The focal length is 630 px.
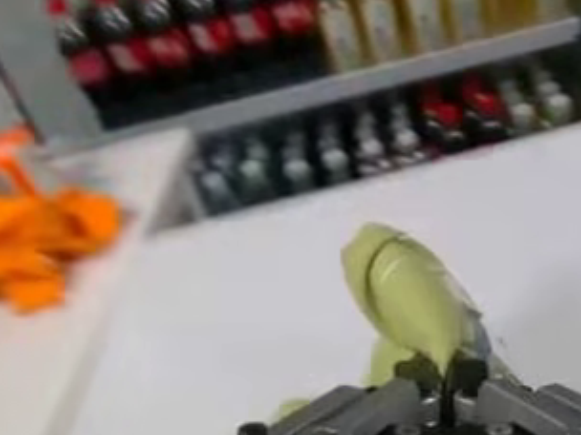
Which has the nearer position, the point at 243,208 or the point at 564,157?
the point at 564,157

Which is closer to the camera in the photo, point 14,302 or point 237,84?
point 14,302

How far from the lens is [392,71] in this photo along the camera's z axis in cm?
105.9

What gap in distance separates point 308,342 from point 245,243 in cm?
16.1

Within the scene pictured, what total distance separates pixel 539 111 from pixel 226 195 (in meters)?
0.606

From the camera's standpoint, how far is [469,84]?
119.3 centimetres

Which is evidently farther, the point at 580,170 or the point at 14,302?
the point at 14,302

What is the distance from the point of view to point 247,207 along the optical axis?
3.963ft

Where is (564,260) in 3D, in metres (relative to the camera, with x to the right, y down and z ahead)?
(0.203, 0.032, 0.441)

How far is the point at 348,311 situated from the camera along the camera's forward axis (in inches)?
18.70

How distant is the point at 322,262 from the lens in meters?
0.536

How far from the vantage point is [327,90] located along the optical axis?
108.5 centimetres

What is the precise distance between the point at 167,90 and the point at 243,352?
0.738m

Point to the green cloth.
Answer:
[406,292]

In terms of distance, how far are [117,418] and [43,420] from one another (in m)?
0.063

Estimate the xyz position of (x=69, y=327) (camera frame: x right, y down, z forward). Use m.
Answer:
(-0.185, 0.094, 0.580)

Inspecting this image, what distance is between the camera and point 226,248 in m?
0.599

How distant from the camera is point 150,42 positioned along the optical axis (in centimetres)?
107.3
